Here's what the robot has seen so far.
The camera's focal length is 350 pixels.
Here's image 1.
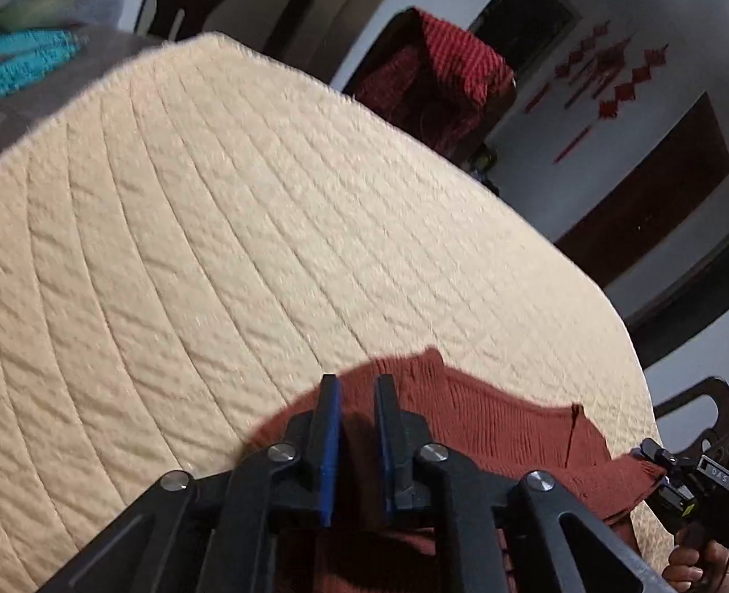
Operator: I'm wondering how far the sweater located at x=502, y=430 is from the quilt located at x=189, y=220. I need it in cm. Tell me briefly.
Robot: 22.7 centimetres
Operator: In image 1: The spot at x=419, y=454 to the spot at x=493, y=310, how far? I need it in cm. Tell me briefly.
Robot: Around 24.8 centimetres.
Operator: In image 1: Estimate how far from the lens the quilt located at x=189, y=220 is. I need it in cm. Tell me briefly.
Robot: Close to 18.3 centimetres.
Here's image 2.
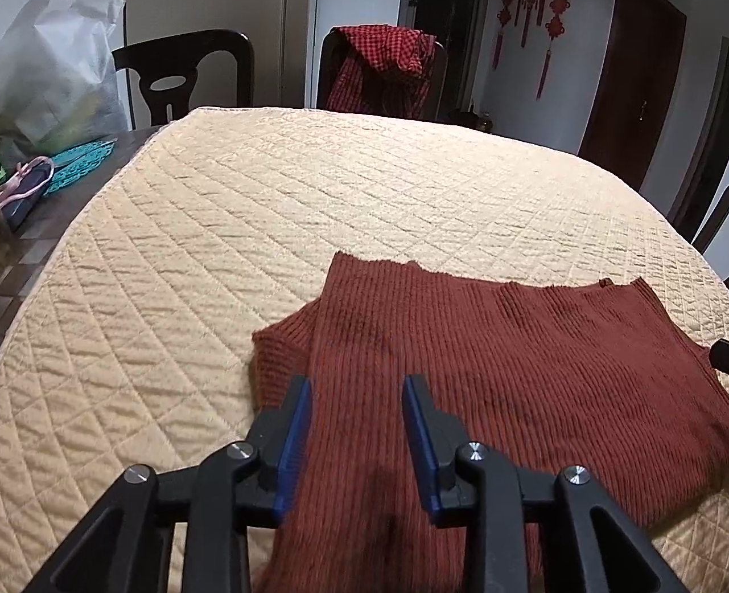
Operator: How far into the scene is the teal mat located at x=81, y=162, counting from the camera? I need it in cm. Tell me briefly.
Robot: I'd estimate 38.7 centimetres.
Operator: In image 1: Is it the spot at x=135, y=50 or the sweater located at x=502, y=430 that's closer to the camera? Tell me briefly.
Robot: The sweater located at x=502, y=430 sits closer.
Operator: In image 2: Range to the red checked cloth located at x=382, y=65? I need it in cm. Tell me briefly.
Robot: It's 85.3 centimetres away.
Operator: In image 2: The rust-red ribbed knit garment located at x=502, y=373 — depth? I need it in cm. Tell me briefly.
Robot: That's 17.2 centimetres.
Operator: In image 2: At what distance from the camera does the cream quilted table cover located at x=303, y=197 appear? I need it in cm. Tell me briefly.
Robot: Roughly 32.6 centimetres from the viewpoint.
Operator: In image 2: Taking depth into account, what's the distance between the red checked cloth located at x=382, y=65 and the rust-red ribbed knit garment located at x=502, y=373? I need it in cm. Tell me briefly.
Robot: Estimated: 98.3 centimetres.
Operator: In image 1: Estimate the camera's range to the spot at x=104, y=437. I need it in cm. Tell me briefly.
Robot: It's 10.2 centimetres away.
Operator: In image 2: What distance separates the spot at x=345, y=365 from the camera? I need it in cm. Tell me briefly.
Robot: 16.5 centimetres, roughly.
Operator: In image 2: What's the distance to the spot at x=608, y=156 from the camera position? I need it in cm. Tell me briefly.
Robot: The depth is 211.0 centimetres.
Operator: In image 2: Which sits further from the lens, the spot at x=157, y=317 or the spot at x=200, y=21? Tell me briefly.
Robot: The farther one is the spot at x=200, y=21.
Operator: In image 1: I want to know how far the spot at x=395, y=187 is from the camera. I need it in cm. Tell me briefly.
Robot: About 33.3 centimetres from the camera.
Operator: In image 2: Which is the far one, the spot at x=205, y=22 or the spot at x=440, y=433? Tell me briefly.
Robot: It's the spot at x=205, y=22.
